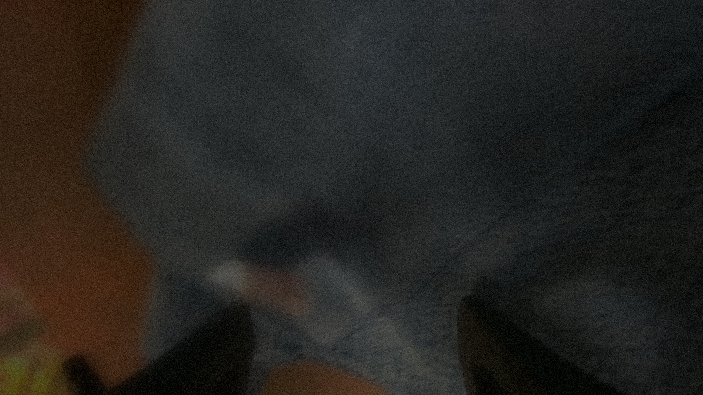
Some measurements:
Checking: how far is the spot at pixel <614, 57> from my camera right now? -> 6.7 cm
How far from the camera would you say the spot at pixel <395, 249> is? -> 10.9 cm
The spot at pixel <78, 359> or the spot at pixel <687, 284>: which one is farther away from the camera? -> The spot at pixel <78, 359>
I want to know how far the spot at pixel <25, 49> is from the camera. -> 26.1 cm
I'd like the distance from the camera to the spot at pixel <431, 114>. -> 9.1 cm
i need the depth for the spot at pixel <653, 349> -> 7.6 cm
